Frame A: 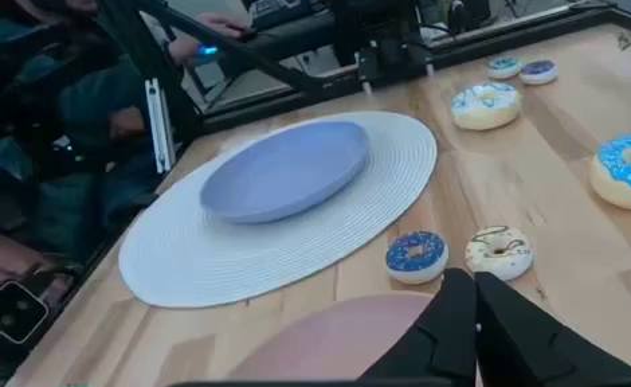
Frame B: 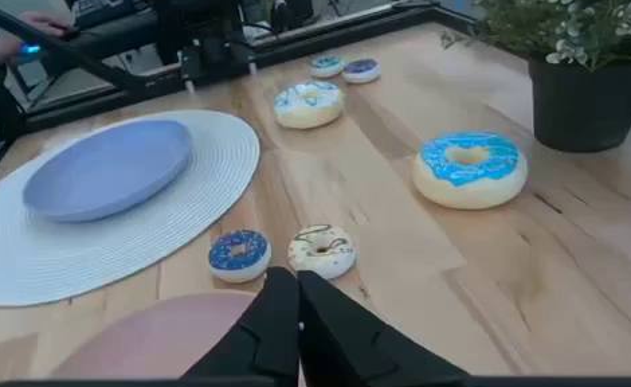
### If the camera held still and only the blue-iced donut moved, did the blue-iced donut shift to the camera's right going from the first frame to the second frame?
No.

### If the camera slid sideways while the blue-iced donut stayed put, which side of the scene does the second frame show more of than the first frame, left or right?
Right.

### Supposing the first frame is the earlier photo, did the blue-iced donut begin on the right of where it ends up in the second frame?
Yes.

